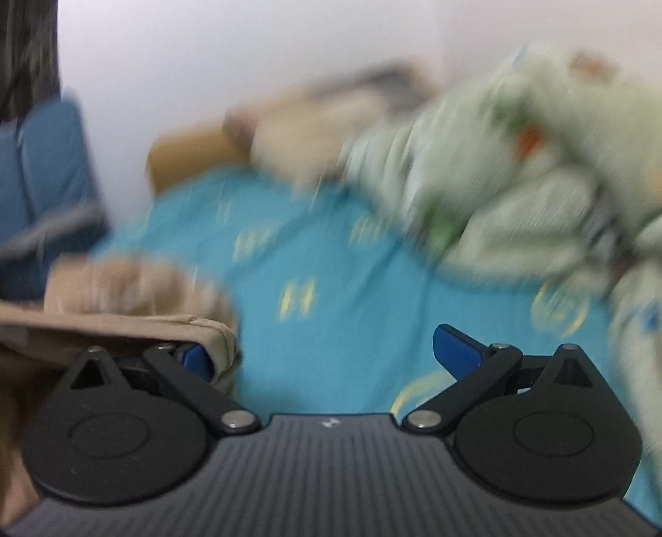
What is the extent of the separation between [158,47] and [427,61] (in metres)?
0.985

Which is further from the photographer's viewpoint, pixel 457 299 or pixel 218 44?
pixel 218 44

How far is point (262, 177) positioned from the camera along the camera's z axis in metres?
0.876

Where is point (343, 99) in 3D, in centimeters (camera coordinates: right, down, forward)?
(3.5, -48.0, 81.8)

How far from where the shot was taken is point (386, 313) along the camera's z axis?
31.6 centimetres

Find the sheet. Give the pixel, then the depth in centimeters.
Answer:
[327, 286], 36.4 centimeters

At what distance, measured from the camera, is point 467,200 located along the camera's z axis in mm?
317

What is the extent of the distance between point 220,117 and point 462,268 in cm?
97.5

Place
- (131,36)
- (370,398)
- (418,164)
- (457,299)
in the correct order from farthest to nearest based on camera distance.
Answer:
(131,36)
(418,164)
(457,299)
(370,398)

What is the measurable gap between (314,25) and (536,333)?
3.609 ft

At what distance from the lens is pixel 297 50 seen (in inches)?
34.94

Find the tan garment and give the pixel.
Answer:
(113, 325)

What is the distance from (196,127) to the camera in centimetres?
97.2

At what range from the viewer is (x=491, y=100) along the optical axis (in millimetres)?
280

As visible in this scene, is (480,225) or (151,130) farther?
(151,130)

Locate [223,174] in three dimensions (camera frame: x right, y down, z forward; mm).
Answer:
(-333, -289, 916)

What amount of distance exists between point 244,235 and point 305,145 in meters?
0.345

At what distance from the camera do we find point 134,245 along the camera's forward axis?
0.553 m

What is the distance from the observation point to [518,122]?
260 millimetres
